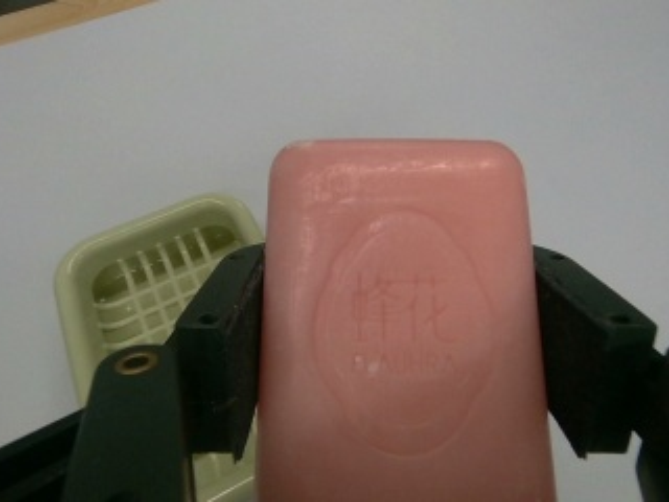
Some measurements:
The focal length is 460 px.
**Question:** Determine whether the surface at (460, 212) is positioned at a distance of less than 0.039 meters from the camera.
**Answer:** no

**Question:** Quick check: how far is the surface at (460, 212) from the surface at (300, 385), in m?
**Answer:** About 0.039 meters.

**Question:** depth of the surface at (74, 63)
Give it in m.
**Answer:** It's 0.294 meters away.

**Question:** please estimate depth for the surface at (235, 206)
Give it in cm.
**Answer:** 20.1 centimeters, roughly.

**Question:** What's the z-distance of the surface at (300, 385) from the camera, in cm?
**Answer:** Roughly 7.2 centimeters from the viewpoint.

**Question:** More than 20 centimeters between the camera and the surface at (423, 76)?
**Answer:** yes

